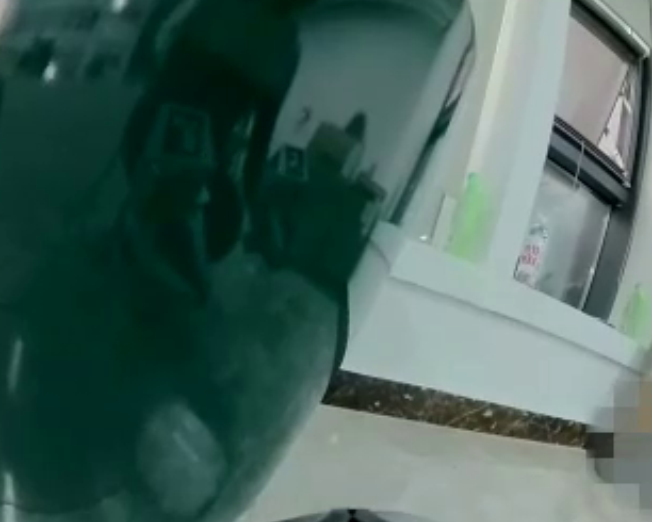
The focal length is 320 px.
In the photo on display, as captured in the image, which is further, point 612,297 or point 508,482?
point 612,297

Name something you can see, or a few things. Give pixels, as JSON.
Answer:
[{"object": "tub", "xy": [67, 199]}]

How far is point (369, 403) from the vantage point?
0.700 meters

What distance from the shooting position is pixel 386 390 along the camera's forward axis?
0.706 metres

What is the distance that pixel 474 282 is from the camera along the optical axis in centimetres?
72.9

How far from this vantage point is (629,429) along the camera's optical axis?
0.729 m

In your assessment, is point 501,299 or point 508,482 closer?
point 508,482

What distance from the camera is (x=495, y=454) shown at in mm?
617

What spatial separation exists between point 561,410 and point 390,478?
702 millimetres

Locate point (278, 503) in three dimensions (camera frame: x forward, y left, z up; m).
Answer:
(0.333, 0.067, -0.307)

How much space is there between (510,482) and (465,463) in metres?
0.106

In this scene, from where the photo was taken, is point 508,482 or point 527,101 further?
point 527,101

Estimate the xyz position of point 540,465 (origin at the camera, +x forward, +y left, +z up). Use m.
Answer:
(0.596, -0.549, -0.484)

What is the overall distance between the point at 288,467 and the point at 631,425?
117.0 centimetres

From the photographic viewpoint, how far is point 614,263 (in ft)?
3.570

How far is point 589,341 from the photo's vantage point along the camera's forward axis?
779 mm

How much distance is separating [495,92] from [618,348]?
90.0 cm

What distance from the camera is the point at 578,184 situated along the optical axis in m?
1.172
